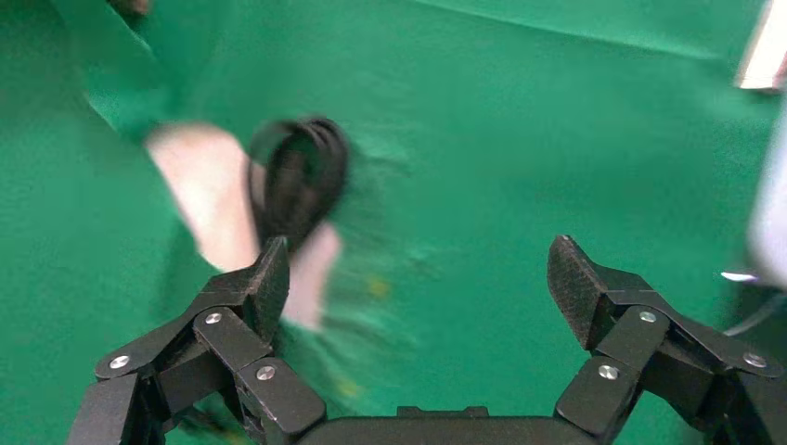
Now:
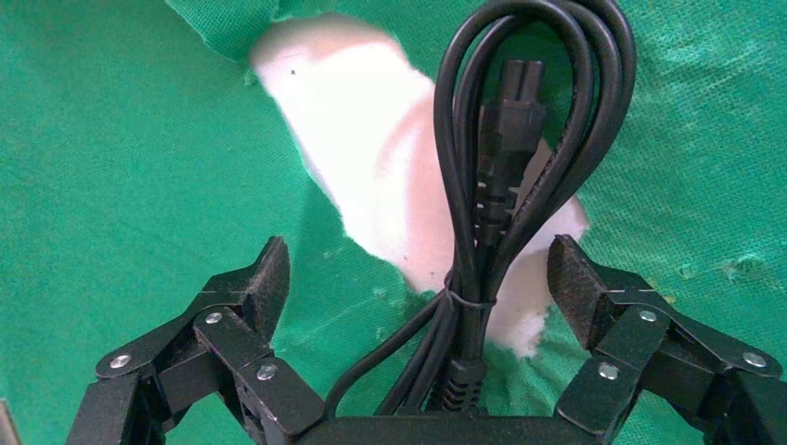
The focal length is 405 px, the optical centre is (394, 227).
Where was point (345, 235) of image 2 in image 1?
hidden
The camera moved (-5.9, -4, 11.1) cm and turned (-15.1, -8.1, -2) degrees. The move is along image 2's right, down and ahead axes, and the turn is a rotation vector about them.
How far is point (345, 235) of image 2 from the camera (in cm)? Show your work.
Same point in image 1: hidden, so can't triangulate
Estimated depth ≈ 17.4 cm
